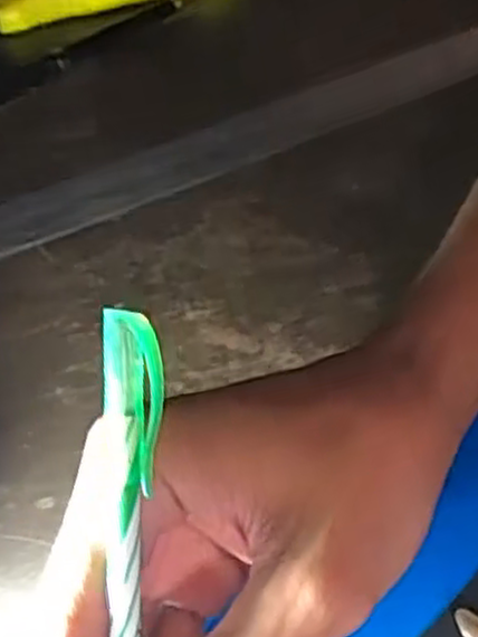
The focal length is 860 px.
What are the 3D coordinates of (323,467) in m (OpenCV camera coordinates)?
(0.019, 0.034, 0.191)

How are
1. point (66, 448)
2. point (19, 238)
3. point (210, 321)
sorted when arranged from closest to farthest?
point (66, 448) → point (210, 321) → point (19, 238)

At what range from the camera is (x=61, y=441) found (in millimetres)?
288

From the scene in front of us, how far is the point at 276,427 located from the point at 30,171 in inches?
8.81

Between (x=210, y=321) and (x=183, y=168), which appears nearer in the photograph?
(x=210, y=321)

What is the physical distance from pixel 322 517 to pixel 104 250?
7.30 inches

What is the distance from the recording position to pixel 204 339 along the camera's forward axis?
0.31m

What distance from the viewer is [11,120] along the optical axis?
0.40 meters

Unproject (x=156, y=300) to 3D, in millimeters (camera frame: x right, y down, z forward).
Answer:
(-31, -7, 325)

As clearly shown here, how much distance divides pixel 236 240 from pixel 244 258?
1.0 cm

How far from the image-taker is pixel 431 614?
0.784 feet

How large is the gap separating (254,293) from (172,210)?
0.06 meters

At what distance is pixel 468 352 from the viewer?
0.23 meters

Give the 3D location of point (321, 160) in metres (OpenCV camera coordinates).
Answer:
(0.035, -0.066, 0.371)

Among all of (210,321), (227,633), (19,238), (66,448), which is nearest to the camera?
(227,633)

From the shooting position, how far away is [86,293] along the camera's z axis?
33.0cm

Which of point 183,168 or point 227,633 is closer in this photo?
point 227,633

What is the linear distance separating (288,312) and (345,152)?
9.1 centimetres

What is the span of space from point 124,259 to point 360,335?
9.8 cm

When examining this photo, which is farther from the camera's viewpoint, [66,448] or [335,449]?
[66,448]

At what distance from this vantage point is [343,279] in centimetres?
32.5

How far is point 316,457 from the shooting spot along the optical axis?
0.19 meters

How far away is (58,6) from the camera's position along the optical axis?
45.0 centimetres
